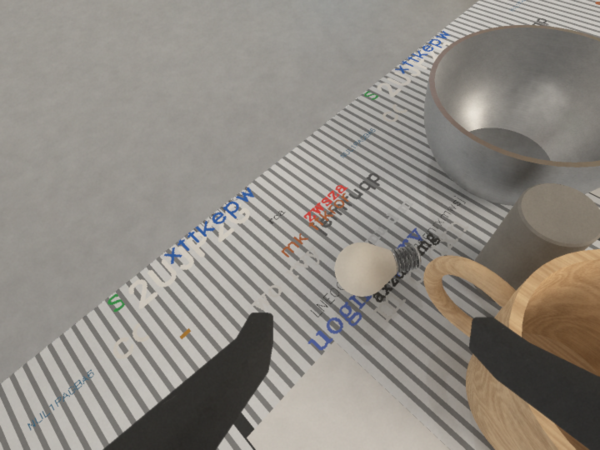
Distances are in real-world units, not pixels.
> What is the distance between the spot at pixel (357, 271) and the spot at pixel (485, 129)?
about 197 millimetres
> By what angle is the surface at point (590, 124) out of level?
about 64°
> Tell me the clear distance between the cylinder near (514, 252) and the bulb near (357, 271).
about 37 millimetres
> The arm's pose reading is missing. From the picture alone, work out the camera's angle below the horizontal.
about 57°
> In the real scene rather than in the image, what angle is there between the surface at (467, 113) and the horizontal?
about 52°
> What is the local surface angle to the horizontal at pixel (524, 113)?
about 53°
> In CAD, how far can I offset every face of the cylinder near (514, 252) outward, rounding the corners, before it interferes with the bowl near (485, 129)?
about 17 millimetres
